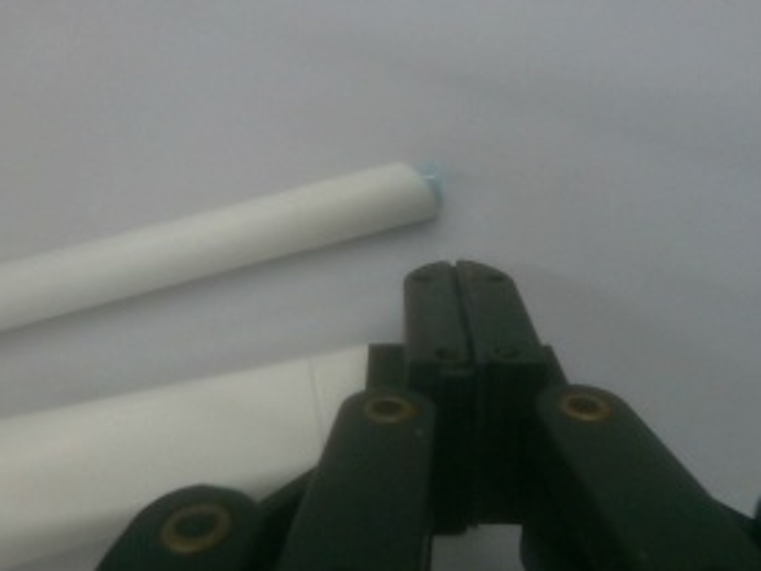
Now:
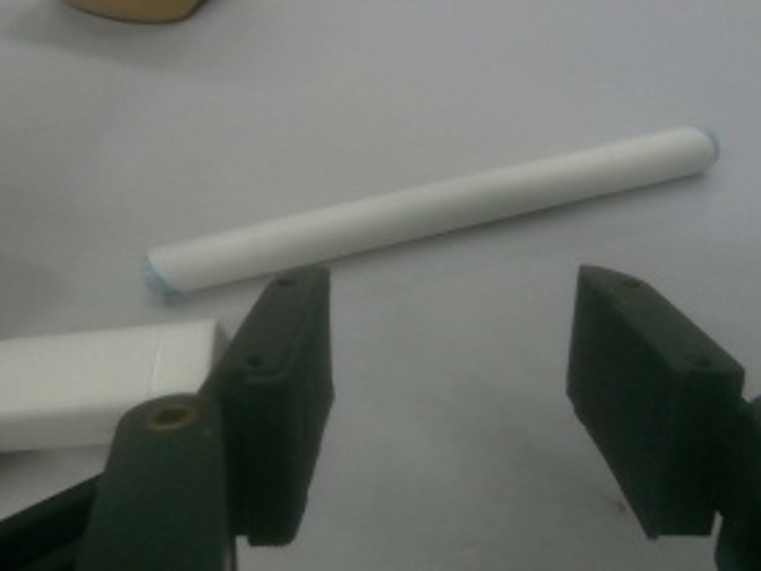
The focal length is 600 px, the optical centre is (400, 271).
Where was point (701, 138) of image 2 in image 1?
[420, 181]
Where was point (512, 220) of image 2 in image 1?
[195, 283]
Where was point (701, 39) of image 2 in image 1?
[481, 10]
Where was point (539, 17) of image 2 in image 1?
out of view
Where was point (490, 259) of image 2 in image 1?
[158, 339]
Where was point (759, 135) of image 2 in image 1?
[518, 157]
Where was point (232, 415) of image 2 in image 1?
on the gripper
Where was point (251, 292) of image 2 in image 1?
out of view
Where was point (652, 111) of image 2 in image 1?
[399, 118]
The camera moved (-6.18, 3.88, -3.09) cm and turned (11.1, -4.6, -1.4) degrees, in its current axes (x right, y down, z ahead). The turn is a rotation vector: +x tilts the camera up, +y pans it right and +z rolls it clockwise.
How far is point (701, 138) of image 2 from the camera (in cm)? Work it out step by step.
Same point in image 1: (420, 181)
Lens distortion: small
Corrected for the turn = (420, 181) rotated by (-11.1, 4.6, 1.4) degrees = (469, 299)
Disparity in x = 469 - 701 = -232 px
Pixels from centre = 469 - 400 = 69 px
Depth = (focal length × move right - pixels from centre × move ahead) / disparity = (600 × (-6.18) - 69 × (-3.09)) / (-232) = (-3708 - (-213.21)) / (-232) = -3494.79 / (-232) = 15.1 cm
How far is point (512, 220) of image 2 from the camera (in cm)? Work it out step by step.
Same point in image 1: (195, 283)
Lens distortion: small
Corrected for the turn = (195, 283) rotated by (-11.1, 4.6, 1.4) degrees = (242, 395)
Disparity in x = 242 - 512 = -270 px
Pixels from centre = 242 - 400 = -158 px
Depth = (focal length × move right - pixels from centre × move ahead) / disparity = (600 × (-6.18) - (-158) × (-3.09)) / (-270) = (-3708 - 488.22) / (-270) = -4196.22 / (-270) = 15.5 cm
